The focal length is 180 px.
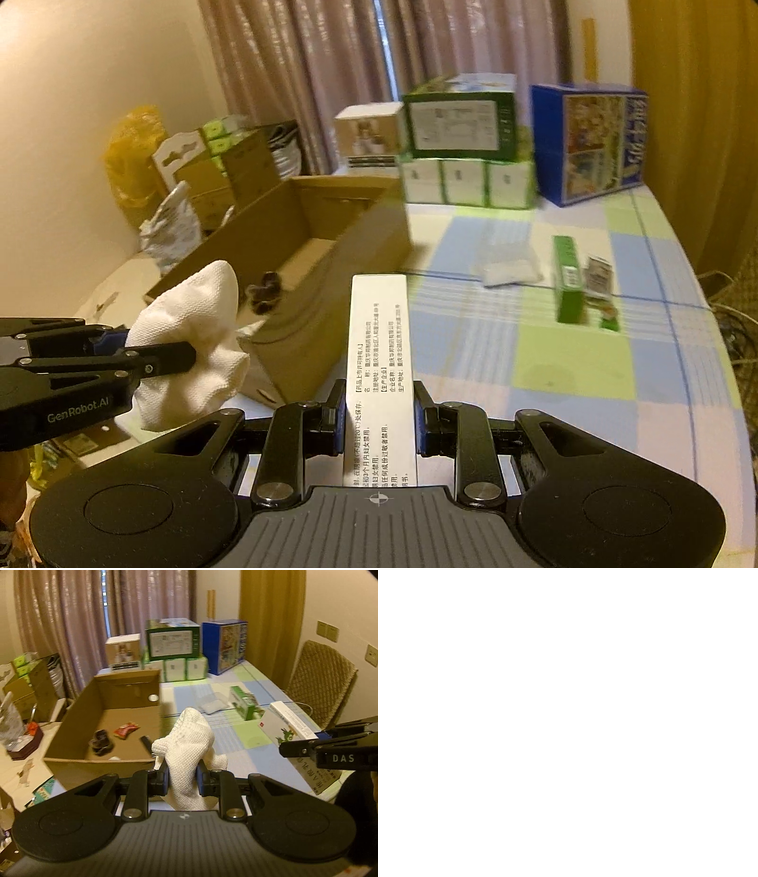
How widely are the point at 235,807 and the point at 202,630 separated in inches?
29.28

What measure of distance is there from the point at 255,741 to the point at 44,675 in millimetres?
1470

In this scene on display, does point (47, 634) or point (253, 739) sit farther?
point (47, 634)

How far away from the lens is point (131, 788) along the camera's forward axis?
0.08 m

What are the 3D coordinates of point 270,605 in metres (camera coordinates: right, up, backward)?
(0.492, 0.655, -0.770)

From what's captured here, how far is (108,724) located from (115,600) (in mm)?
1333

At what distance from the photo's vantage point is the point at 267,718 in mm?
210

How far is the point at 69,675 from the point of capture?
4.815ft

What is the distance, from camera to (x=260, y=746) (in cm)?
43.4

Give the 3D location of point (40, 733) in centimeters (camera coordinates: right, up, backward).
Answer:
(-89.0, -8.5, -81.9)

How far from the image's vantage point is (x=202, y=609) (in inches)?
49.93

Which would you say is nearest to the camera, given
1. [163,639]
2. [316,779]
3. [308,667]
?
[316,779]

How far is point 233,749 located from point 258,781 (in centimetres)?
35.8

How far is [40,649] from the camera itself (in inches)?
50.41

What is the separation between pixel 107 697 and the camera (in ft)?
1.75

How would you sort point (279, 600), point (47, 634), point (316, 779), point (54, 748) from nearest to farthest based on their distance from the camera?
point (316, 779) < point (54, 748) < point (279, 600) < point (47, 634)

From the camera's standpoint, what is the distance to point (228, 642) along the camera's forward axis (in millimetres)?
714

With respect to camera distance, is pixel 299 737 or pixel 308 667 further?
pixel 308 667

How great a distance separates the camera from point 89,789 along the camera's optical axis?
3.03 inches

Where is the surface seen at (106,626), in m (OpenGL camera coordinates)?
(-0.720, 0.856, -1.350)

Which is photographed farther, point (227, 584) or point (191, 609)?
point (191, 609)

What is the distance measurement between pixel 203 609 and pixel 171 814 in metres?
1.53

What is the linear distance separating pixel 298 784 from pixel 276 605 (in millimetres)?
977
